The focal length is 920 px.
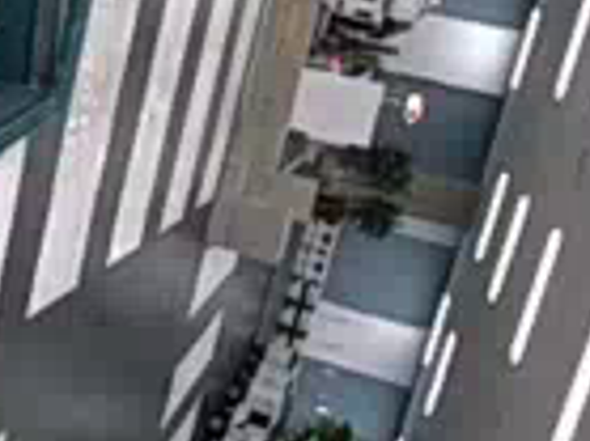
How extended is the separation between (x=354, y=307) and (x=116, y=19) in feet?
38.50

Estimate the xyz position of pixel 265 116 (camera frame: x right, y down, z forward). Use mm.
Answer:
(-253, -795, 7152)

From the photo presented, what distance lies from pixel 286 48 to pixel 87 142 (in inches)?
159.02

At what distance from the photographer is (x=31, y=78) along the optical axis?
42.3cm

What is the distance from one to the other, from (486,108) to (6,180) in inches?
486.74

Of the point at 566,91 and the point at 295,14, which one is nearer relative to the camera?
the point at 295,14

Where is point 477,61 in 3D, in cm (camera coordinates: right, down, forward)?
(256.5, -234.3, 1439.9)

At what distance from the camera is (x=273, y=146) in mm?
7528

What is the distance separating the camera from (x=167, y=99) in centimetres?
444.2

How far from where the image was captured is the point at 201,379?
8.71 m

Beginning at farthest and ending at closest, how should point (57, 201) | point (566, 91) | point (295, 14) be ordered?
point (566, 91) → point (295, 14) → point (57, 201)

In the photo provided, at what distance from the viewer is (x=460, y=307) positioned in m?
12.98

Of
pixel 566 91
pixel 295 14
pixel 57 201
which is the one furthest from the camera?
pixel 566 91

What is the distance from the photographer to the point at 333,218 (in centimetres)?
1464.8

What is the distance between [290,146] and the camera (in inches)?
375.38

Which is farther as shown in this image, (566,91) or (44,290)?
(566,91)

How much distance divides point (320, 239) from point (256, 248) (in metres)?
7.95

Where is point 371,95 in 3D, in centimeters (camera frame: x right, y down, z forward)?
(64.8, -115.1, 879.4)

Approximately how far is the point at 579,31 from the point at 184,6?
707.9cm

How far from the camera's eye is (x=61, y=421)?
13.595 feet

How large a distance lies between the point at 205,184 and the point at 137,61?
2325 millimetres

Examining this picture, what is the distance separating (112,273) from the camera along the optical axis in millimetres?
4320
